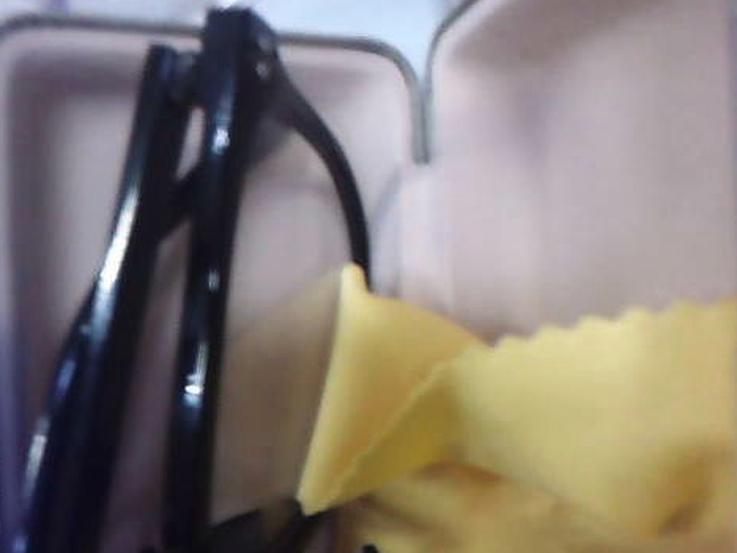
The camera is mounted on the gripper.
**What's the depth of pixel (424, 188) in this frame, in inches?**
5.0 in

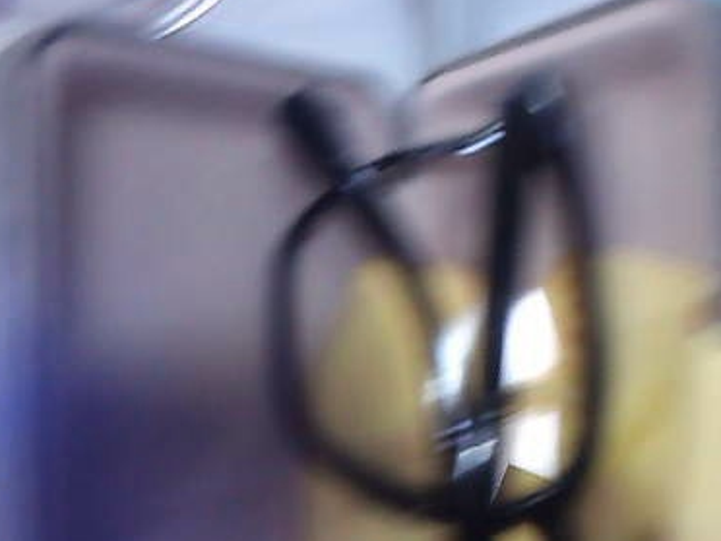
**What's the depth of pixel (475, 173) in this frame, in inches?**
6.3 in

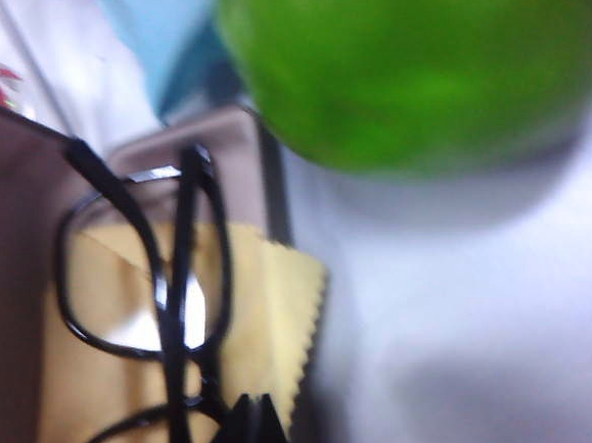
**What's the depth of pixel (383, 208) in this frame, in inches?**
5.3 in

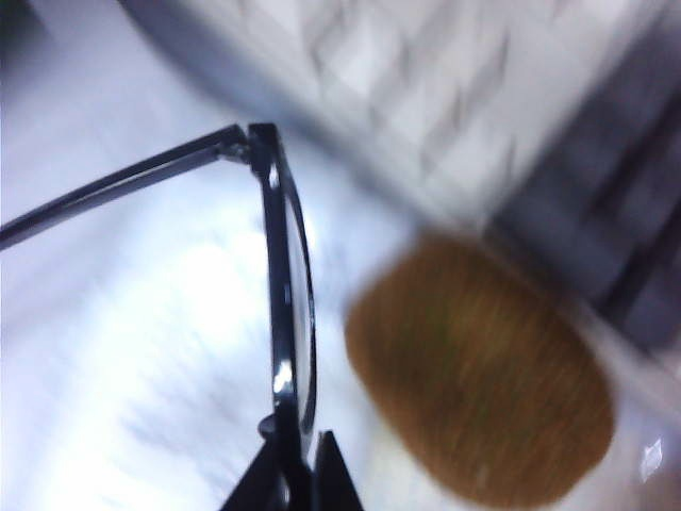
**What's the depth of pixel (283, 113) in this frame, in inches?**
6.4 in

